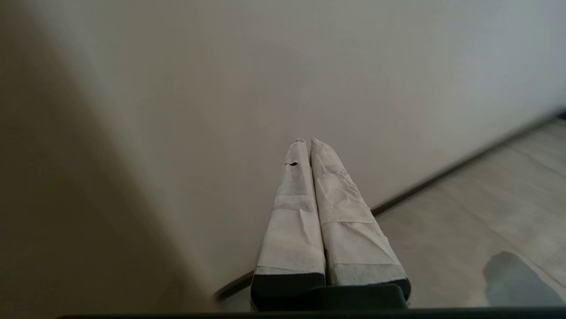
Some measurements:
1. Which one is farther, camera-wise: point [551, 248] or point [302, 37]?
Looks like point [551, 248].
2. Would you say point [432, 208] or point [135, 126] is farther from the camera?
Point [432, 208].
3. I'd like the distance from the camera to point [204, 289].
I'd estimate 714 mm.
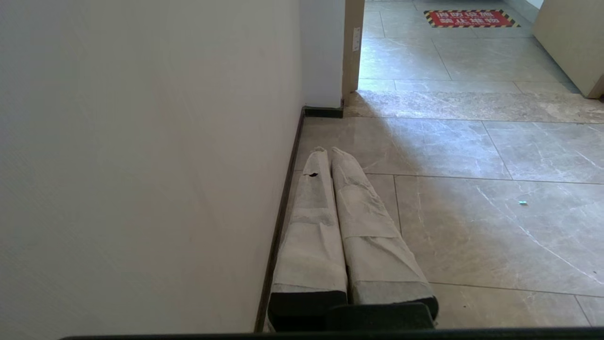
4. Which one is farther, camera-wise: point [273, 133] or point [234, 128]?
Looks like point [273, 133].
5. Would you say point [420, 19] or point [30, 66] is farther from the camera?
Point [420, 19].
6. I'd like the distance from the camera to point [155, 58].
I'd estimate 297 mm.
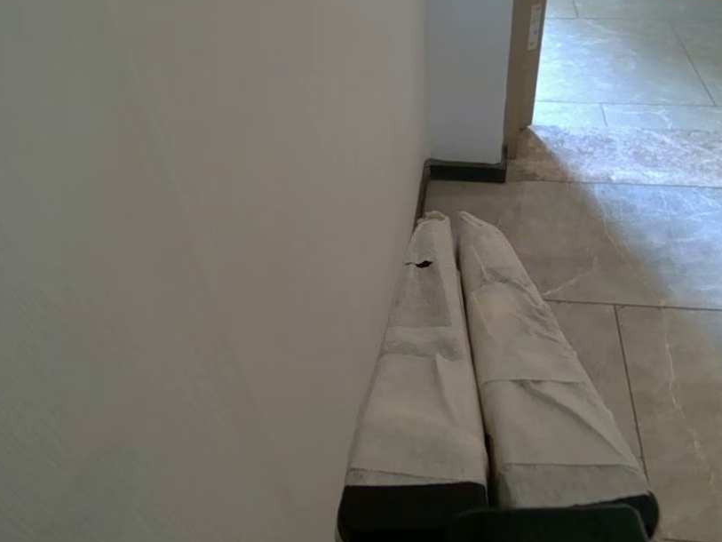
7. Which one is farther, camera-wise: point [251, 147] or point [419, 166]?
Looks like point [419, 166].
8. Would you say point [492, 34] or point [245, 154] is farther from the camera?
Point [492, 34].
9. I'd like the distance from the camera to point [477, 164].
I'd estimate 1280 mm.
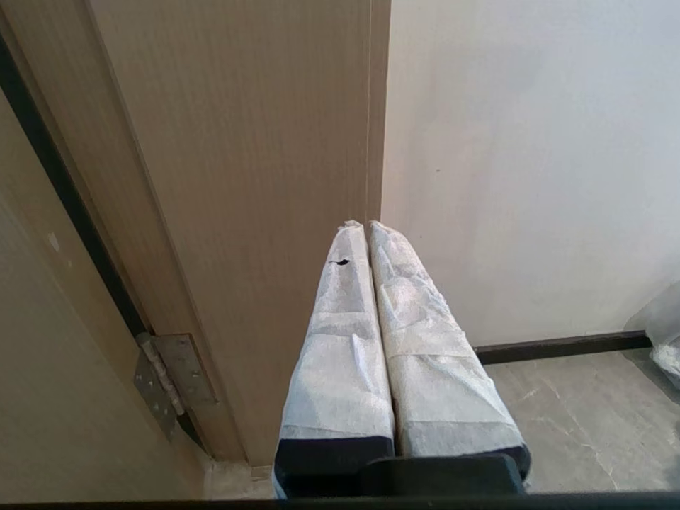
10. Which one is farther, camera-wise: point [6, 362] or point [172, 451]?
Looks like point [172, 451].
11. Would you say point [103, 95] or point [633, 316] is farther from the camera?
Point [633, 316].
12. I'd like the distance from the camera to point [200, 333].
I'd estimate 517 mm.
